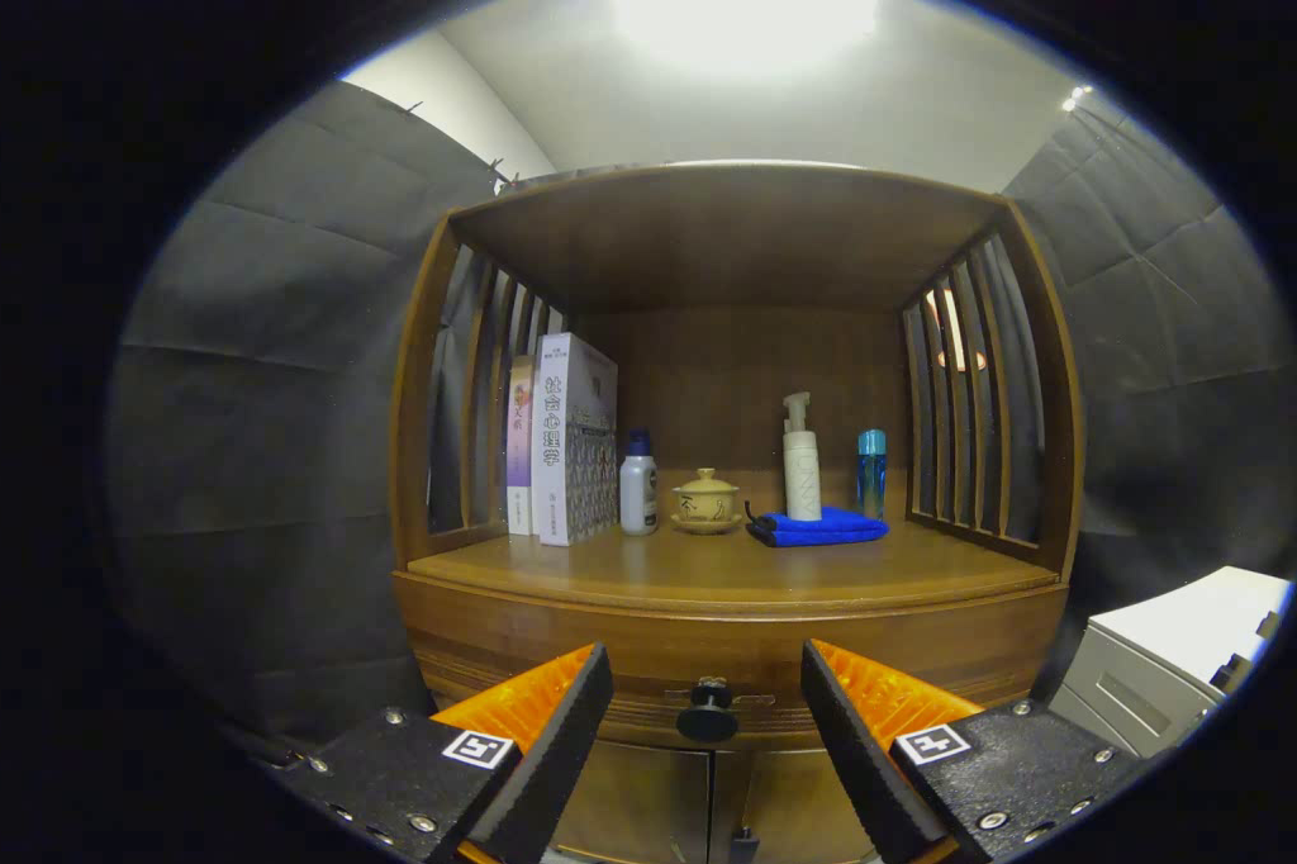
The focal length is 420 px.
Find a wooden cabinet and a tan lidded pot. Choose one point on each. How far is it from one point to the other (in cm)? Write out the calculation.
Wooden cabinet: at (538, 621), depth ~ 25.3 cm
Tan lidded pot: at (706, 501), depth ~ 46.9 cm
Gap across the image ~ 14.2 cm
Depth gap = 46.9 - 25.3 = 21.6 cm
Distance = sqrt(gap across the image**2 + depth gap**2) = sqrt(14.2**2 + 21.6**2) = 25.8 cm
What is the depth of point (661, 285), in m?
0.510
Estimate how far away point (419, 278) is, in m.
0.269
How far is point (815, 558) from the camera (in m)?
0.361
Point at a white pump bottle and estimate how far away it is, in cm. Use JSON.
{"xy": [801, 463], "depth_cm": 49.8}
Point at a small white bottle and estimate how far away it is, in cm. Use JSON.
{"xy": [640, 485], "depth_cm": 46.4}
